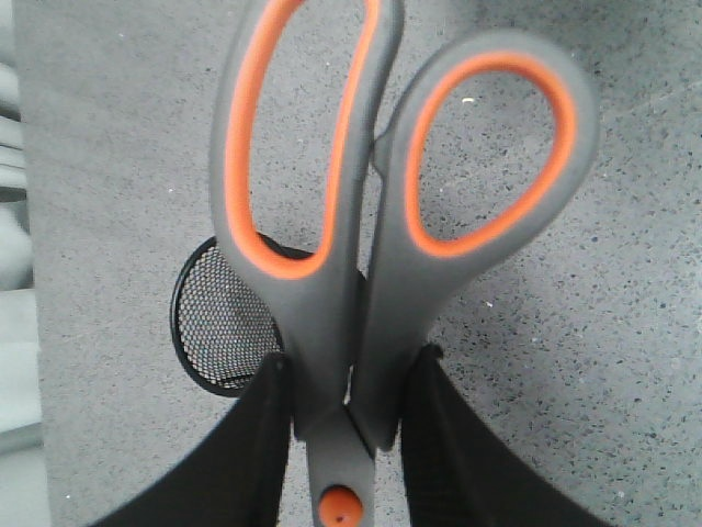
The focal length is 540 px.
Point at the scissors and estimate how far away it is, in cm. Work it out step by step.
Location: (352, 337)
Opposite edges: (310, 490), (420, 71)
Size in pixels = √((420 − 310)² + (490 − 71)²) = 433 px
Physical size ≈ 9.7 cm
Depth = focal length × physical size ÷ size in pixels = 540 × 9.7 ÷ 433 = 12.1 cm
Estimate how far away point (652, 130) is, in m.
0.297
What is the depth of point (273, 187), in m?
0.413
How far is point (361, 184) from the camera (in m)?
0.114
